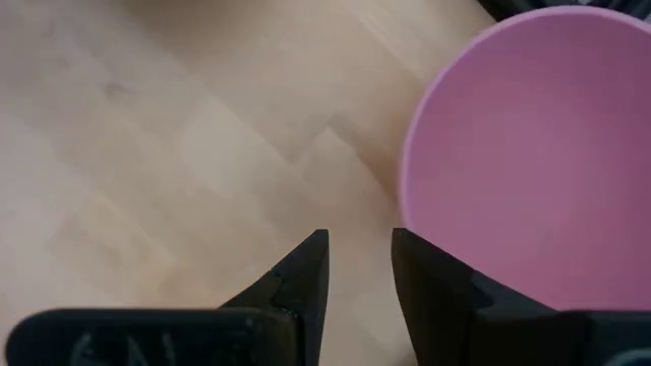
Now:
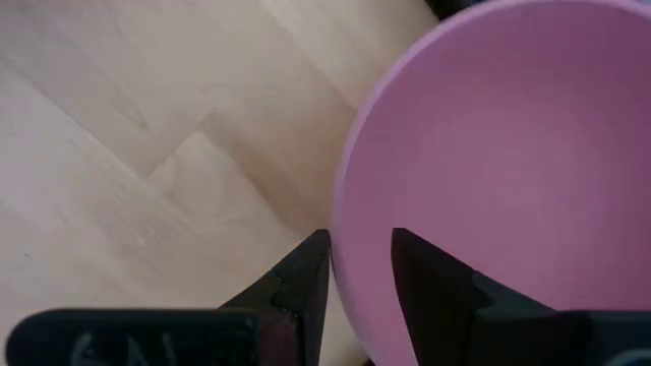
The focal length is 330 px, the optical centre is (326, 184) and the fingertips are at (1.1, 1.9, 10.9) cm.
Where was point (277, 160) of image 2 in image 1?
[385, 147]
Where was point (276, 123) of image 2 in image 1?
[382, 118]
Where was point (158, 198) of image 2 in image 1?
[304, 185]
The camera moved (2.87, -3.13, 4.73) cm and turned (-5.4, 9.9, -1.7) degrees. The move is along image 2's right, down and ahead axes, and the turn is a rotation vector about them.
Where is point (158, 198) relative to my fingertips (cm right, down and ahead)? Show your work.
Match in image 1: (304, 185)
Lens distortion: small
With the camera's turn undone = (304, 185) rotated by (5.4, -9.9, 1.7) degrees = (246, 152)
Parallax in x = 246 - 158 = 88 px
Pixels from centre = 246 - 326 = -80 px
Depth = (focal length * move right - pixels from centre * move ahead) / parallax = (330 * 2.87 - (-80) * 4.73) / 88 = (947.1 - (-378.4)) / 88 = 1325.5 / 88 = 15.1 cm
Right of the camera = (x - centre x) * depth / focal length = (158 - 326) * 15.1 / 330 = -7.7 cm
Down from the camera = (y - centre y) * depth / focal length = (198 - 184) * 15.1 / 330 = 0.6 cm
From the fingertips = (right, down, depth) - fingertips = (-7.7, 0.6, 15.1) - (1.1, 1.9, 10.9) = (-8.8, -1.3, 4.2) cm
Between the fingers? no
